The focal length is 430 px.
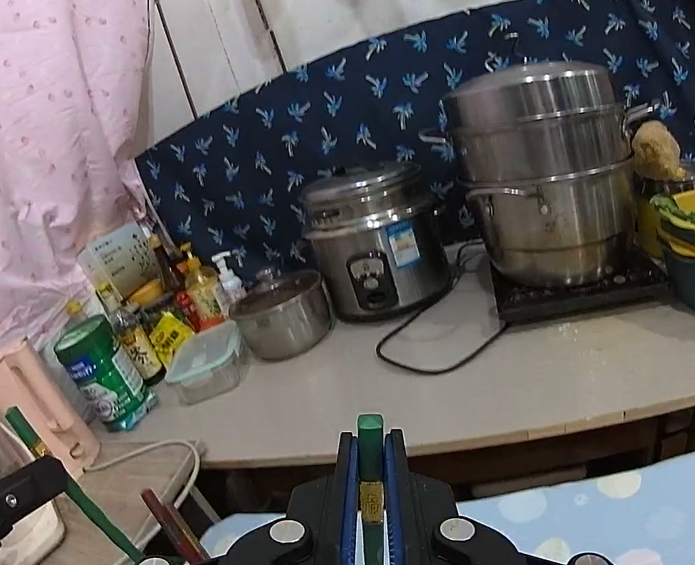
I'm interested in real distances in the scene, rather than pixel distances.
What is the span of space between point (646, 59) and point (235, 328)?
1.021 m

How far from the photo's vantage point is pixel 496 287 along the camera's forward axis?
2.182ft

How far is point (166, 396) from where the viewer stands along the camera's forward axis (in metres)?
0.806

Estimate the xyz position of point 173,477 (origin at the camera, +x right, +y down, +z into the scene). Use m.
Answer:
(-0.238, 0.254, 0.505)

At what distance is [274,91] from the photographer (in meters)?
0.920

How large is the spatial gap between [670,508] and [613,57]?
870 millimetres

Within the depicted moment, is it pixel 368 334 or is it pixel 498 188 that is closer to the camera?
pixel 498 188

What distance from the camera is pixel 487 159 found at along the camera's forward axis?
57.1 cm

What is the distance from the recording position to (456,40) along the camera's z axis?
2.582ft

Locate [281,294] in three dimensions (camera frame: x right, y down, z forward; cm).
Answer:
(-11.7, 2.1, 76.4)

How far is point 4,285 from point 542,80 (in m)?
0.959

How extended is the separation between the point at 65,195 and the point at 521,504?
1.062 meters

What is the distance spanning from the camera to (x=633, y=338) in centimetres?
49.2

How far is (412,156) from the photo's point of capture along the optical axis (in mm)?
920

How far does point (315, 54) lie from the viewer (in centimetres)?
97.0

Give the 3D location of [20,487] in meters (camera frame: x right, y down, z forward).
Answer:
(-0.136, 0.076, 0.124)

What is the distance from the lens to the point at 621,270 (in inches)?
22.50

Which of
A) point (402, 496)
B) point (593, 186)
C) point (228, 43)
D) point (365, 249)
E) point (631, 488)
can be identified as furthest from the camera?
point (228, 43)

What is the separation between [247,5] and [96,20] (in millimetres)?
401

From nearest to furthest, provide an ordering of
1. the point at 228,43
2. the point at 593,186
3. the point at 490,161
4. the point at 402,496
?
the point at 402,496 < the point at 593,186 < the point at 490,161 < the point at 228,43

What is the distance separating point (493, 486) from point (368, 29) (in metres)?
0.988

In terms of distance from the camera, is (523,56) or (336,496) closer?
(336,496)

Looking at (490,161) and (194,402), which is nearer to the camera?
(490,161)
